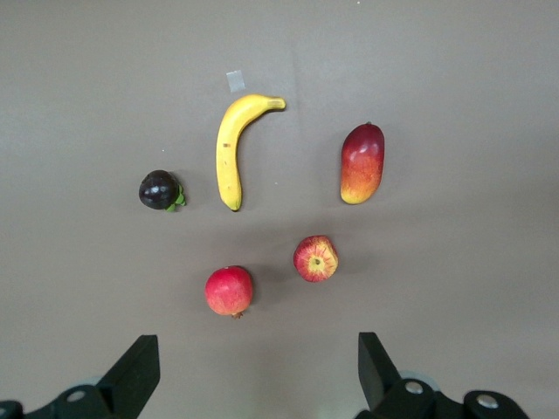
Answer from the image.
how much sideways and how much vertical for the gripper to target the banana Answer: 42 mm to the left, 188 mm up
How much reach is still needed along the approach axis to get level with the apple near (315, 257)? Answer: About 351 mm
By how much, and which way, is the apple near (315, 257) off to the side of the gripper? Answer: 61 mm to the right
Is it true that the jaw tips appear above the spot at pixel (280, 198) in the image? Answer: No
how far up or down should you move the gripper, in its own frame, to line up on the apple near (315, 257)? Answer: 35 mm down
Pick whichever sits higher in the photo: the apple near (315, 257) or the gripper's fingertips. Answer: The apple near (315, 257)
